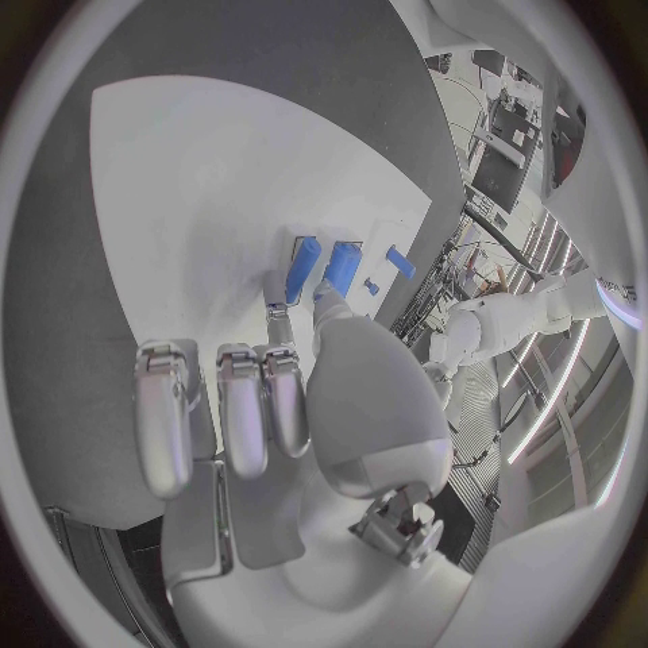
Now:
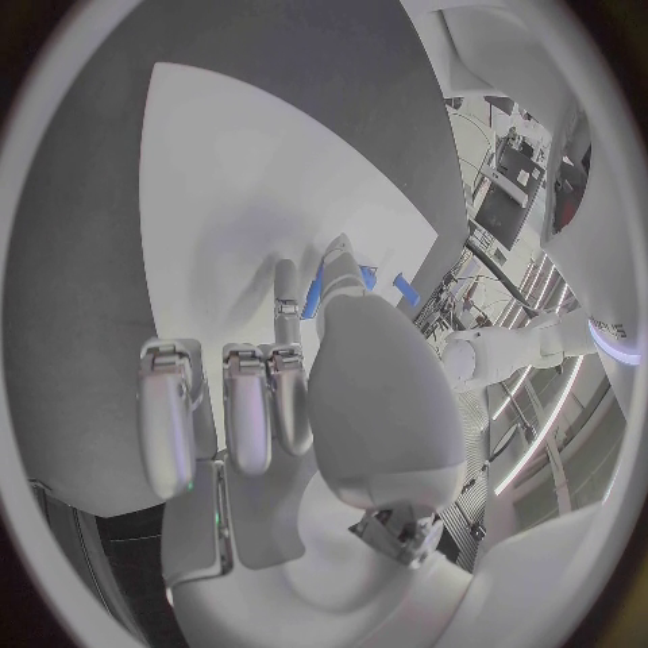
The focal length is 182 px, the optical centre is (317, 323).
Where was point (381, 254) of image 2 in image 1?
[368, 227]
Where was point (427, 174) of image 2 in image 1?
[411, 136]
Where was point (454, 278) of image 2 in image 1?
[454, 246]
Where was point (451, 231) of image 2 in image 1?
[446, 196]
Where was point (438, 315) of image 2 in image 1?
[440, 286]
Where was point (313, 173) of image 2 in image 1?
[273, 150]
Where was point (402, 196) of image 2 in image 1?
[385, 161]
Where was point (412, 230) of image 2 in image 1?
[401, 197]
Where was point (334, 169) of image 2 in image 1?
[297, 141]
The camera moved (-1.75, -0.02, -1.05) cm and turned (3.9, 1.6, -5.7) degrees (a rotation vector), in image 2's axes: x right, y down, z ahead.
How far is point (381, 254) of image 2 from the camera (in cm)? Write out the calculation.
Same point in image 1: (368, 227)
Lens distortion: too large to triangulate
Depth ≈ 19.8 cm
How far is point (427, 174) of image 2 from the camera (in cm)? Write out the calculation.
Same point in image 1: (411, 136)
Lens distortion: too large to triangulate
Depth ≈ 16.5 cm
